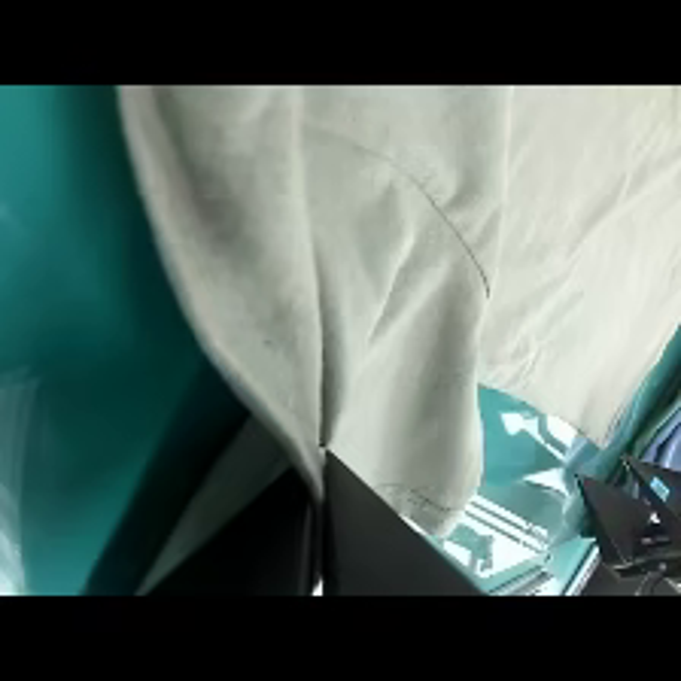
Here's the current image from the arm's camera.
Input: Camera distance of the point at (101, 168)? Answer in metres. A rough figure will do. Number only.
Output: 0.13
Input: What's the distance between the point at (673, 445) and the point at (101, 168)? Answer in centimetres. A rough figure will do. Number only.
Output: 80
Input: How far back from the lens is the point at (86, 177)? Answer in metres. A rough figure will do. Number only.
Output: 0.12
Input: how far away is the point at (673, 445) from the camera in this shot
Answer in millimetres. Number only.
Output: 787
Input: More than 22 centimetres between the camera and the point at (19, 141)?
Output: no
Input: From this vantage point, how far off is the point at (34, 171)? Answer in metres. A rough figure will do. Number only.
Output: 0.12
